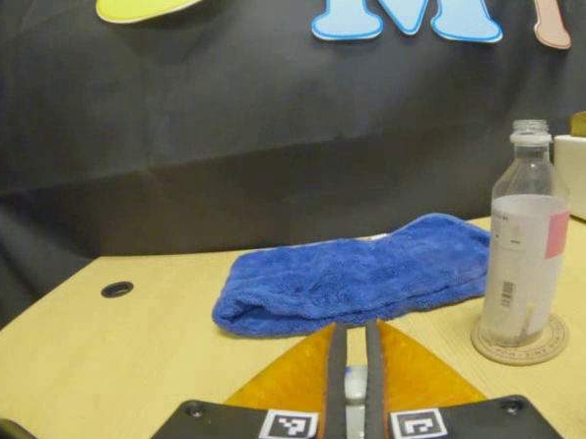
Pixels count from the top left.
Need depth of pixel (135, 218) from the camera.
I'd estimate 56.4 cm.
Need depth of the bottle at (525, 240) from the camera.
I'd estimate 17.4 cm.
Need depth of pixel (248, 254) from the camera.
I'd estimate 47.4 cm.
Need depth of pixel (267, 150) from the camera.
I'd estimate 52.2 cm.
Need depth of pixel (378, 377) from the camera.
I'd estimate 9.1 cm.
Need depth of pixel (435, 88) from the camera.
I'd estimate 48.0 cm.
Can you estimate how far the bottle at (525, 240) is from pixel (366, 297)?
It comes to 18.8 cm.
